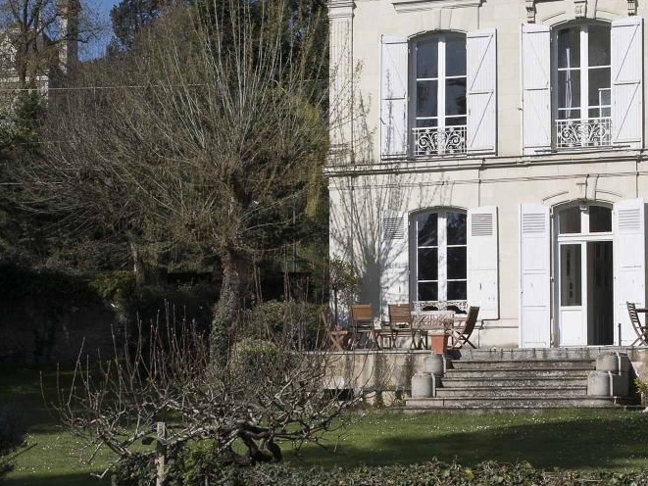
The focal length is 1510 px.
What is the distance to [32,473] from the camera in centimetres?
1589

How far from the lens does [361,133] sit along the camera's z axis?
23.9m

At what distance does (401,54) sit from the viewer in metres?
23.8

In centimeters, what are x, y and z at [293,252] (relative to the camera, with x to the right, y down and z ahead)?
(-55, 17, 2769)

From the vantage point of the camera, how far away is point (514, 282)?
2294 centimetres

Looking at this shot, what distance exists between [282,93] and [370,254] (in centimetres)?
344

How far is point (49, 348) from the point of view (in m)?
27.0

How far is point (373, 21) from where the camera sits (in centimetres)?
2404

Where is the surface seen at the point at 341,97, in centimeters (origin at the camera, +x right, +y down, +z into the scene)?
(28, -232, 2407)

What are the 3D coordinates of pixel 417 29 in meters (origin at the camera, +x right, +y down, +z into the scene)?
(1.47, -3.37, 23.75)

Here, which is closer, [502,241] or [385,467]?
[385,467]

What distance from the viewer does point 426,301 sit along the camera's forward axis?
23677 mm

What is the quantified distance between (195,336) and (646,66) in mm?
11374

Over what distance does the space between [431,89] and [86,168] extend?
7.96m

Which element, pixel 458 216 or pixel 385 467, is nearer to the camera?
pixel 385 467

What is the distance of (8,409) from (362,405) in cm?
777

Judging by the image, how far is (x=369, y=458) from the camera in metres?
15.5

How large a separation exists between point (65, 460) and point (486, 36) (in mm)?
10156

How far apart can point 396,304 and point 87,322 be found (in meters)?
7.21

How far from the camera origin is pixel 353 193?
2384cm

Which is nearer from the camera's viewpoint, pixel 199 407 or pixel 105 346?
pixel 199 407

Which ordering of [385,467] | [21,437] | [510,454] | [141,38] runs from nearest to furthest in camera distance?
[385,467], [21,437], [510,454], [141,38]

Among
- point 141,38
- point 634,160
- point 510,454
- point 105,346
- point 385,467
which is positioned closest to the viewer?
point 385,467
